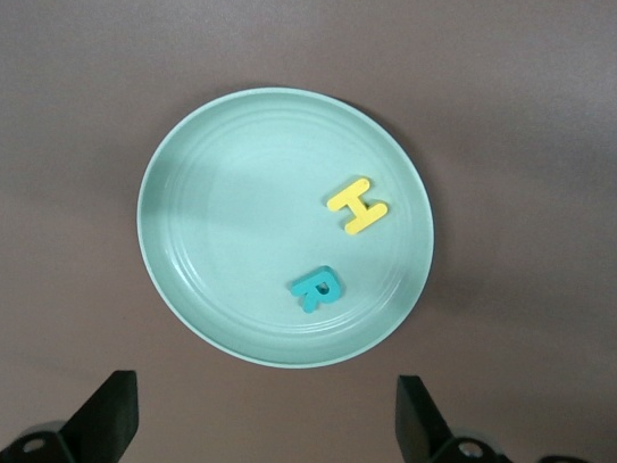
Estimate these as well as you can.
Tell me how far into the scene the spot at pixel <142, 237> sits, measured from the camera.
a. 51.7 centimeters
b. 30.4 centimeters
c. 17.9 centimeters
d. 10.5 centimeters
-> b.
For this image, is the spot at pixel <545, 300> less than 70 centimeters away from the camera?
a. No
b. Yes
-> b.
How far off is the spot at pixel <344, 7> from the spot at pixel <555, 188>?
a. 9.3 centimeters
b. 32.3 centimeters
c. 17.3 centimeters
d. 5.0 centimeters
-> c.
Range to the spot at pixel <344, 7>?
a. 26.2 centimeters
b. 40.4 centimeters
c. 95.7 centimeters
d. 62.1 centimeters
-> a.
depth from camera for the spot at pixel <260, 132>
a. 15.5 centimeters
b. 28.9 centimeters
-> b.
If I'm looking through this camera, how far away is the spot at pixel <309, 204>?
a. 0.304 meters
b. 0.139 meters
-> a.
